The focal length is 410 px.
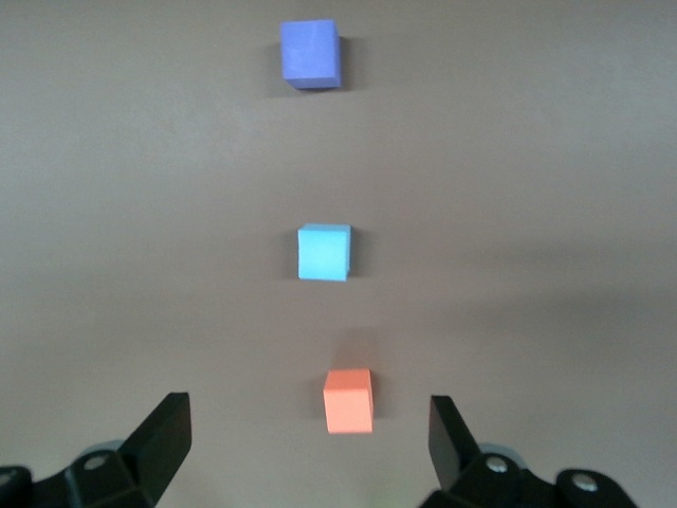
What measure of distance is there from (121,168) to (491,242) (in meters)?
0.516

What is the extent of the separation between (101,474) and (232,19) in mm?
543

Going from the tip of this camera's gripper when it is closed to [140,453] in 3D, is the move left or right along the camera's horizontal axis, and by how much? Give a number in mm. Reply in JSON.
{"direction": "left", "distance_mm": 45}

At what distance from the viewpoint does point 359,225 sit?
1.818 feet

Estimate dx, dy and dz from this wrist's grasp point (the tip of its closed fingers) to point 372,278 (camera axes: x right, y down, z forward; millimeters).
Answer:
(55, -28, 405)

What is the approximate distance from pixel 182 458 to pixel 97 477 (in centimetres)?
4.4

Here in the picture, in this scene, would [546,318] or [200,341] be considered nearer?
[546,318]

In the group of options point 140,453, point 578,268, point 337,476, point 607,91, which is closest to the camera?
point 140,453

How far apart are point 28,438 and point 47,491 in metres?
0.774

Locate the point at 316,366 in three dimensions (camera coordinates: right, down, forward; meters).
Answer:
(-0.036, 0.164, 0.606)

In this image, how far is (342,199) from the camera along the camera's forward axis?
54.8 cm

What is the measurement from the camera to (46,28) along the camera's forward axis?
532 millimetres

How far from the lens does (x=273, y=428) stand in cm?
63.5

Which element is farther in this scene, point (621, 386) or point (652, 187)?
point (621, 386)

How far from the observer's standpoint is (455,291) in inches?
22.11

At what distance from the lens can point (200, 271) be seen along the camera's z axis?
0.588m

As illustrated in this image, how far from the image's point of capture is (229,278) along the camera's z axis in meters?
0.587

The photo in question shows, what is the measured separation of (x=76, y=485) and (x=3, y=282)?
2.258 ft

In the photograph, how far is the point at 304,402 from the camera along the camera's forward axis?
62.1 cm

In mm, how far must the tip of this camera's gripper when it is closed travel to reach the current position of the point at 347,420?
425

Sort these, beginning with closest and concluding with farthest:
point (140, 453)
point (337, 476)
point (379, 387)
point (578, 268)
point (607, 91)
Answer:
point (140, 453) < point (607, 91) < point (578, 268) < point (379, 387) < point (337, 476)

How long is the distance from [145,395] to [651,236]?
75.9cm

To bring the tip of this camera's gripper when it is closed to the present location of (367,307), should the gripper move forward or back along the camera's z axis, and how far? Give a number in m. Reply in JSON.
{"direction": "forward", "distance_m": 0.415}

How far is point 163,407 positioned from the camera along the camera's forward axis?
139 mm

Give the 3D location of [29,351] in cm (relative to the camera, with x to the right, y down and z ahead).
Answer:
(-49.5, 15.3, 64.4)

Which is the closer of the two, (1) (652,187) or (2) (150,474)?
(2) (150,474)

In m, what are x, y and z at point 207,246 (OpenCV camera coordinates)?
(-0.189, -0.014, 0.579)
